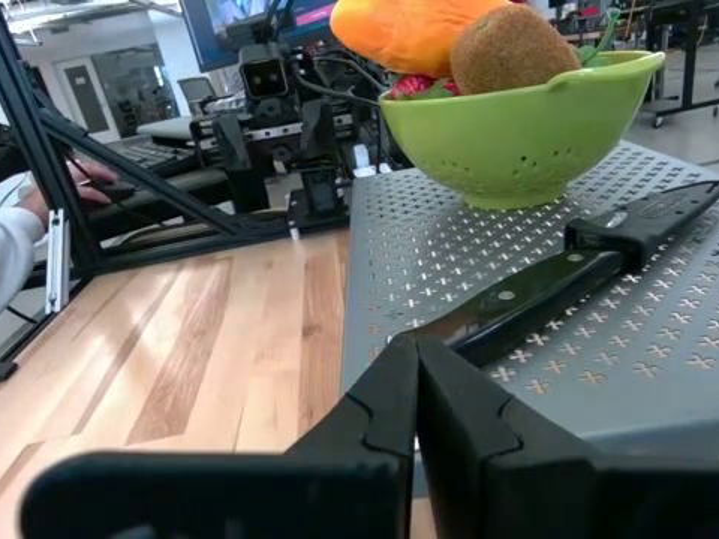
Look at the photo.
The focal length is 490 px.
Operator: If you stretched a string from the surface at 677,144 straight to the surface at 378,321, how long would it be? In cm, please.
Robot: 424.5cm.
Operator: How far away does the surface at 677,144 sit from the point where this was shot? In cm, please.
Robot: 358.3cm.
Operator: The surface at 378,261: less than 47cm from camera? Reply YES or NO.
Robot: YES.
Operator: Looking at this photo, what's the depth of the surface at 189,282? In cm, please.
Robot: 64.3cm.
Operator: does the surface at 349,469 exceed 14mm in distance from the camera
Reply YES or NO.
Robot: YES.
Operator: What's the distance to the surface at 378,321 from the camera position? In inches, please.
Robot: 7.8in.
